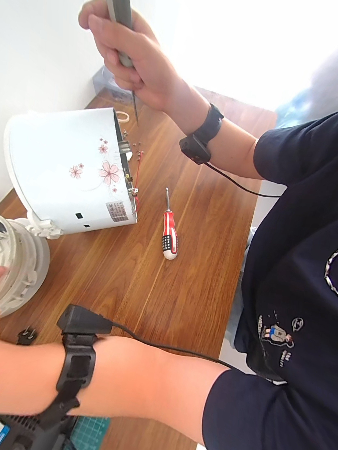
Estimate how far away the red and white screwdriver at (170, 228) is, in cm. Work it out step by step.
Edges: (168, 188), (168, 259)
Actual span across the view: about 17.3 cm
Apparent span = 259 - 188 = 71 px
Focal length: about 160 px
Distance = focal length * actual span / apparent span = 160 * 17.3 / 71 = 39.0 cm
